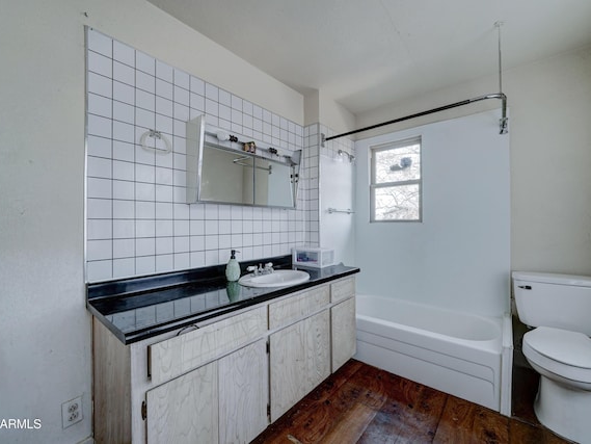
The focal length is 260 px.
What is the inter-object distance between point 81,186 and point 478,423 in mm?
2491

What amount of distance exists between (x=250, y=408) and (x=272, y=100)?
218cm

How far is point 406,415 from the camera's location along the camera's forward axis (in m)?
1.56

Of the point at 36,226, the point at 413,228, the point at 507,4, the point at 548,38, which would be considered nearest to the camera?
the point at 36,226

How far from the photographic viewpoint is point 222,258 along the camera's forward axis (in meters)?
1.84

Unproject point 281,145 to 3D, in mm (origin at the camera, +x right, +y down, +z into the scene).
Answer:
(-117, -683, 2296)

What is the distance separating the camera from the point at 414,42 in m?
1.78

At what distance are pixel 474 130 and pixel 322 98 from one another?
4.51 ft

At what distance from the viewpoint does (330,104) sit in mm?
2609

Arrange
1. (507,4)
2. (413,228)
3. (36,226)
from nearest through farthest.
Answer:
(36,226)
(507,4)
(413,228)

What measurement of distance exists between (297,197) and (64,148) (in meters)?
1.62

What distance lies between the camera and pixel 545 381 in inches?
58.8

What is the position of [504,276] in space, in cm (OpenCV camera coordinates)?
(172, 44, 209)

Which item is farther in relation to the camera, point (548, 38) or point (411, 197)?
point (411, 197)

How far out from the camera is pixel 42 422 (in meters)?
1.15

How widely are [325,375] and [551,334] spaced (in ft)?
4.74

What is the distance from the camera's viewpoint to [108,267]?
1.33 m

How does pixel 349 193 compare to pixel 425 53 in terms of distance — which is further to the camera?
pixel 349 193

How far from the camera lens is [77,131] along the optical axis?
1.25 meters

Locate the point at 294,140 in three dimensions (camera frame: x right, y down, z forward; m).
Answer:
(-0.01, -0.76, 2.43)

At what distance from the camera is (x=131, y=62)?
1.42 metres

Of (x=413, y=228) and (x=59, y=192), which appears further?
(x=413, y=228)

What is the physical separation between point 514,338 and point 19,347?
3095mm
